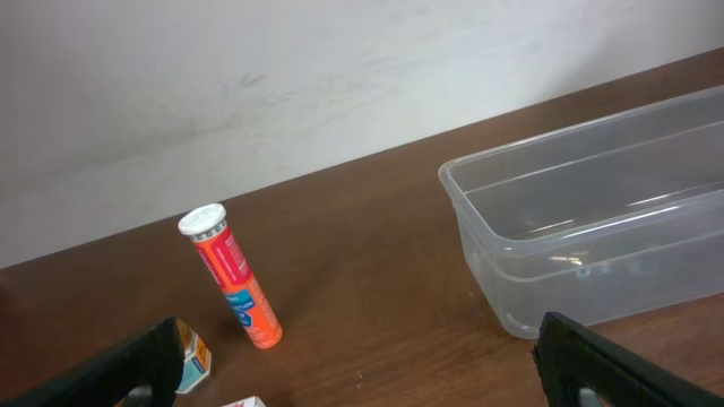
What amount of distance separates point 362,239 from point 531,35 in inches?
17.58

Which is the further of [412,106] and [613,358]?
[412,106]

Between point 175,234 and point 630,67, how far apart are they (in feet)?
2.693

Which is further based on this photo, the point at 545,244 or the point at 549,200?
the point at 549,200

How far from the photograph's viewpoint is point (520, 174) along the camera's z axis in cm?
32.3

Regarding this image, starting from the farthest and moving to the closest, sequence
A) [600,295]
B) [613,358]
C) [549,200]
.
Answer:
[549,200] > [600,295] > [613,358]

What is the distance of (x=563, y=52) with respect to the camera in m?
0.612

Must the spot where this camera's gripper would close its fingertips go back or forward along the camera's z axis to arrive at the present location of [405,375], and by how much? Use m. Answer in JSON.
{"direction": "forward", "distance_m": 0.174}

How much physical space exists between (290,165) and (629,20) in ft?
2.025

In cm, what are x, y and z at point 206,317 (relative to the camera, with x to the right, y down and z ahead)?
(-16.3, 11.7, 38.1)

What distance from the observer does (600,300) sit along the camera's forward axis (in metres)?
0.246

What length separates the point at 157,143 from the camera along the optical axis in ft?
1.881

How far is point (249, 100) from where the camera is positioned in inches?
22.29

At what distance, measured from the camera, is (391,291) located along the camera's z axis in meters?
0.347

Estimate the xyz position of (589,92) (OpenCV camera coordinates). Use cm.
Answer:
(39.2, -19.5, 62.8)

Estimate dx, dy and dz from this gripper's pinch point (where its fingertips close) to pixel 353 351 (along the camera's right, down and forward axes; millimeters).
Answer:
(-7, 86, 205)

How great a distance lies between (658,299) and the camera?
0.833ft

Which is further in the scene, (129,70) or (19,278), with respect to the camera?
(19,278)

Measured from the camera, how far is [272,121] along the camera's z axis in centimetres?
58.7

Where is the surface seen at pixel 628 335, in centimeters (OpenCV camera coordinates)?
(18.5, 9.1, 25.3)

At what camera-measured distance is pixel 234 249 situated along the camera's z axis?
275 mm

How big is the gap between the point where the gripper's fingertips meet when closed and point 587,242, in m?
0.176

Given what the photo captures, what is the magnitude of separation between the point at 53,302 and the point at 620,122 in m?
0.688

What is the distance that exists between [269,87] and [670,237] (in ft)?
1.693

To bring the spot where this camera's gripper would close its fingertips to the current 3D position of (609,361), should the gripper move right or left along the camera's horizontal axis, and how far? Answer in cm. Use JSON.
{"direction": "right", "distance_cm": 4.8}

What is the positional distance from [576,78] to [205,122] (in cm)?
63.0

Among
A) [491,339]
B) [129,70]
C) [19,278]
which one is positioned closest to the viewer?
[491,339]
